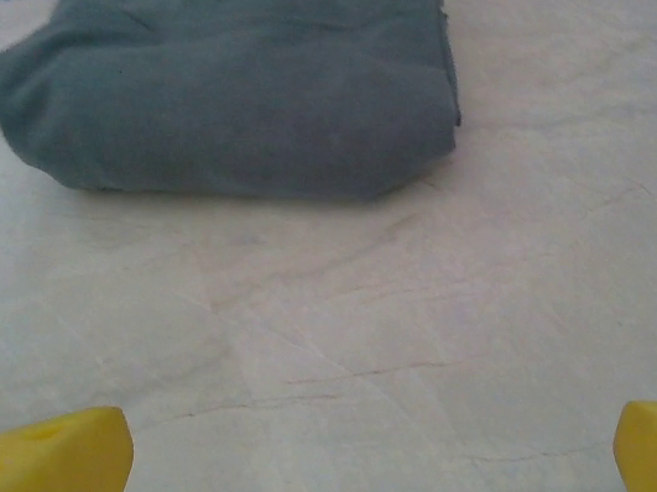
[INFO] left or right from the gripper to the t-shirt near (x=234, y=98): left
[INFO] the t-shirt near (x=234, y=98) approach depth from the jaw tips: 0.137 meters
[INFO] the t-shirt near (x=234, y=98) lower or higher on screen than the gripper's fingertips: higher
